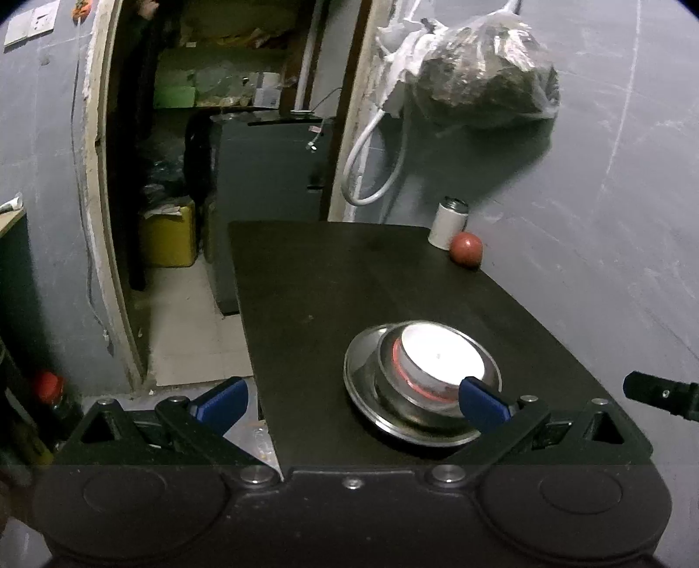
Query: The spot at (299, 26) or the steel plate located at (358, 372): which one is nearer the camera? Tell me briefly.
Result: Should be the steel plate located at (358, 372).
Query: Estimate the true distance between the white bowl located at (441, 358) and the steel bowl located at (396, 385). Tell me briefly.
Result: approx 5.1 cm
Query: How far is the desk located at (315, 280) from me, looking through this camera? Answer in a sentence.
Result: The camera is 48.7 cm from the desk located at (315, 280).
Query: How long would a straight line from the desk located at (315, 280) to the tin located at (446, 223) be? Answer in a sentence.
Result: It comes to 34.1 cm.
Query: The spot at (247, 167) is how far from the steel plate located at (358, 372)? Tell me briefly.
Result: Around 102.7 cm, point to point.
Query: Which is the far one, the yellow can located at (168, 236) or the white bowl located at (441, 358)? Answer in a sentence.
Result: That would be the yellow can.
